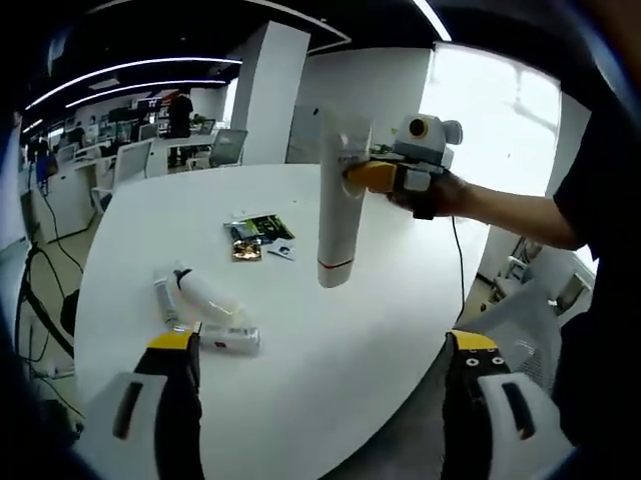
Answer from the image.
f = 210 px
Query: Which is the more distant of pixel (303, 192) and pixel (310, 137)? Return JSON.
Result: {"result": "pixel (310, 137)"}
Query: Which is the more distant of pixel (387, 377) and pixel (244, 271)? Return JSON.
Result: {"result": "pixel (244, 271)"}
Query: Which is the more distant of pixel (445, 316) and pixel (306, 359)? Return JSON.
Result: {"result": "pixel (445, 316)"}
